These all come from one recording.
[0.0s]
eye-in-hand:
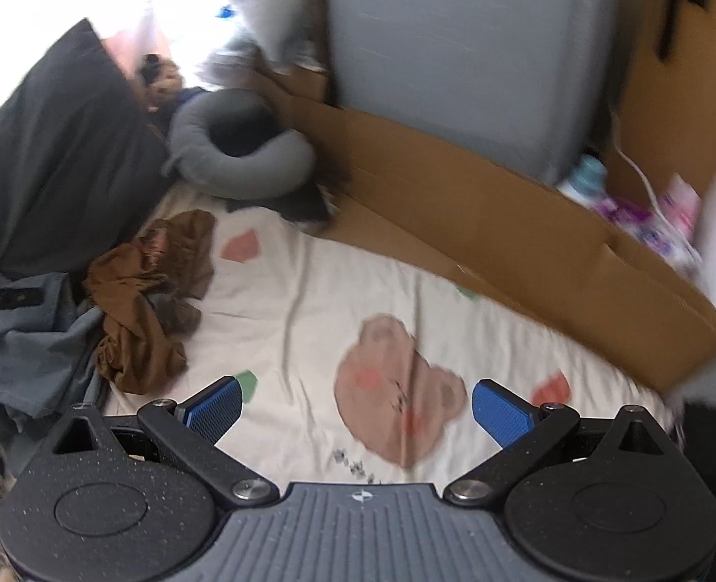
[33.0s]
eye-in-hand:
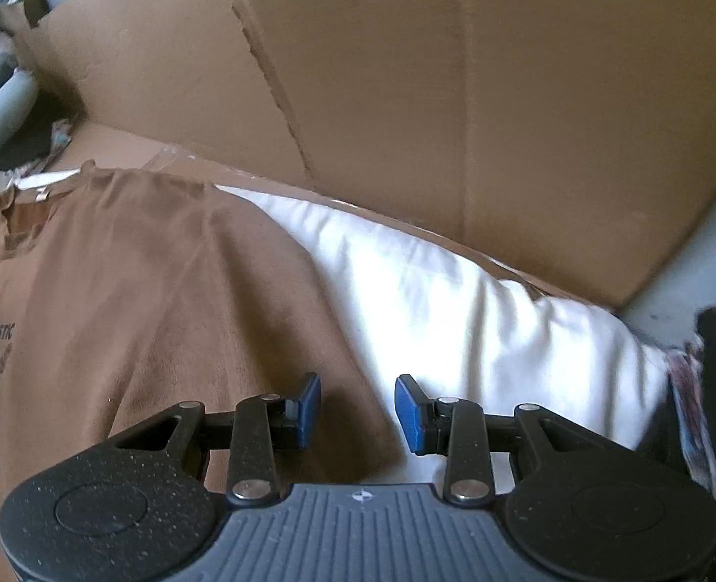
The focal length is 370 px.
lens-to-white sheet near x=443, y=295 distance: 19cm.
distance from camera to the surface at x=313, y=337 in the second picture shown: 18cm.
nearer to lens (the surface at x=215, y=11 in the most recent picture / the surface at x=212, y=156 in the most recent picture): The surface at x=215, y=11 in the most recent picture.
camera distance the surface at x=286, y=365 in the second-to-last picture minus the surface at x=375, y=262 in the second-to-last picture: -11cm.
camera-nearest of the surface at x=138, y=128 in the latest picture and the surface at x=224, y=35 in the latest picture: The surface at x=224, y=35 in the latest picture.
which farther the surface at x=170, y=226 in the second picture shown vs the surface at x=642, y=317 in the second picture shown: The surface at x=170, y=226 in the second picture shown.
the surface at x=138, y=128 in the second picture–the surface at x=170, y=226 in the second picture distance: 23cm.
